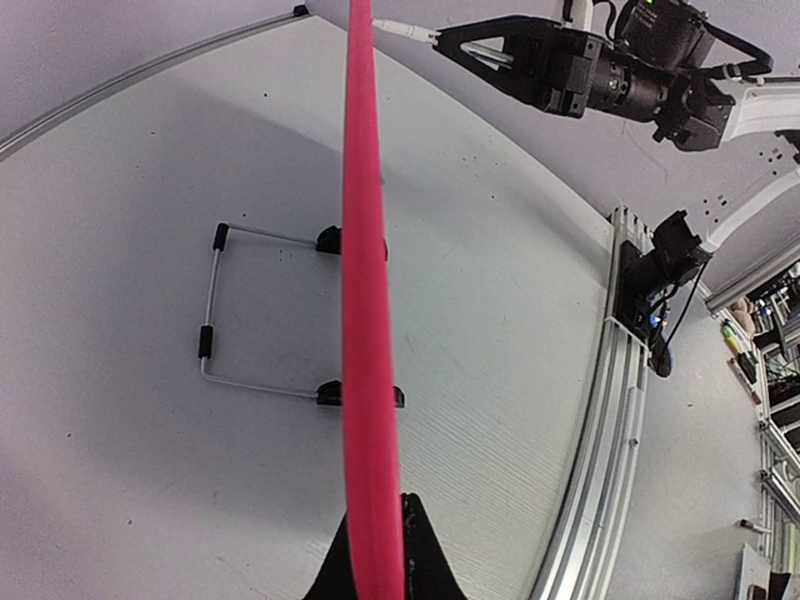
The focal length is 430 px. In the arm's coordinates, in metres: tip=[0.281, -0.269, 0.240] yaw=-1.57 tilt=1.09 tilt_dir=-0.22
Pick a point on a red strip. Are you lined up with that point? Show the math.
Red strip: pixel (368, 550)
Going straight down, the gripper lands at: (268, 530)
Gap right in the image ≈ -0.019 m, ignoring height (the point only appears right of the landing spot because of the viewpoint)
Gap up in the image ≈ -0.011 m
Image right, in the arm's axes = (cos(yaw), sin(yaw)) = (cos(-1.57), sin(-1.57)) = (0.001, -1.000)
Image up, in the arm's axes = (-sin(yaw), cos(yaw)) = (1.000, 0.001)
Move = gap right · image right + gap up · image up = -0.019 · (0.001, -1.000) + (-0.011) · (1.000, 0.001) = (-0.011, 0.019) m
Target = tip + move = (0.281, -0.269) + (-0.011, 0.019) = (0.270, -0.250) m
Length of the move = √((-0.011)² + 0.019²) = 0.022 m
Lined up (within 0.02 m)? 0.022 ≥ 0.02, so no
